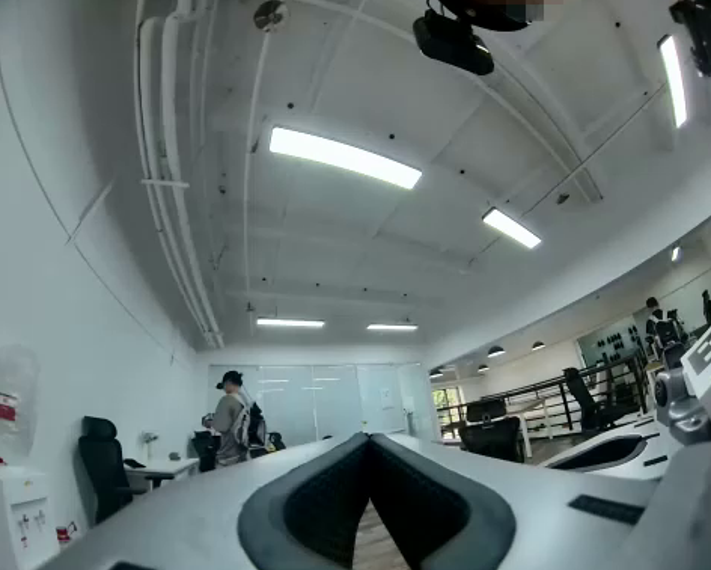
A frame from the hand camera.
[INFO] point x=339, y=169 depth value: 269 centimetres.
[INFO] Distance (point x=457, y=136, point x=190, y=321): 489 centimetres.
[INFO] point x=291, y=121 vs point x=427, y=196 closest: Point x=291, y=121.
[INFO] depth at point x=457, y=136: 230 centimetres.
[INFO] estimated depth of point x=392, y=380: 532 centimetres.
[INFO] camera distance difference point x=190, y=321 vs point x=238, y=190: 91 centimetres.
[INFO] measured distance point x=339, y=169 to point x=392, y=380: 474 centimetres.
